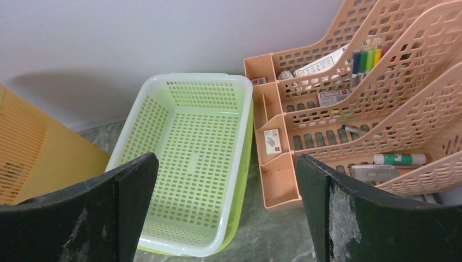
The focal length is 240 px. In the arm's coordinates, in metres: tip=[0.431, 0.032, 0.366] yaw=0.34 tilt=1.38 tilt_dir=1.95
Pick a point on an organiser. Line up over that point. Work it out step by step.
Organiser: pixel (425, 46)
Going straight down, the gripper lands at: (273, 227)
Offset right in the image ≈ 0.245 m
Offset up in the image ≈ 0.205 m
Image right, in the arm's axes = (cos(yaw), sin(yaw)) = (cos(0.34), sin(0.34)) = (0.943, 0.333)
Image up, in the arm's axes = (-sin(yaw), cos(yaw)) = (-0.333, 0.943)
Move = offset right × image right + offset up × image up = 0.245 × (0.943, 0.333) + 0.205 × (-0.333, 0.943) = (0.163, 0.275) m
New position = tip + move = (0.431, 0.032) + (0.163, 0.275) = (0.594, 0.307) m
Length of the move = √(0.163² + 0.275²) = 0.320 m
Already lined up (within 0.02 m)? 0.320 ≥ 0.02, so no
